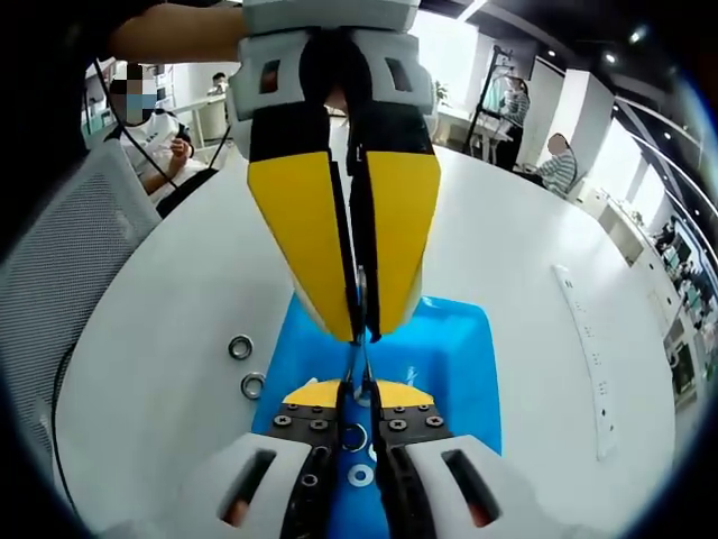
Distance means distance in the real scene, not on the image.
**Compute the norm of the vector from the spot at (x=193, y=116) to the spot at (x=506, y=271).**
3.210 m

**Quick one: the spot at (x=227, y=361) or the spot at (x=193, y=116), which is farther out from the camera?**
the spot at (x=193, y=116)

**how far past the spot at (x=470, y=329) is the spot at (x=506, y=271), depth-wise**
0.110 m

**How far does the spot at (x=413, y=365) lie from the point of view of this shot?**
0.162 m

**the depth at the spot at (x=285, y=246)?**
0.052 m

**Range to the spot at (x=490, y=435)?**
0.090 m

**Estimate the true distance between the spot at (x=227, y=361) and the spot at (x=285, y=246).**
0.141 m

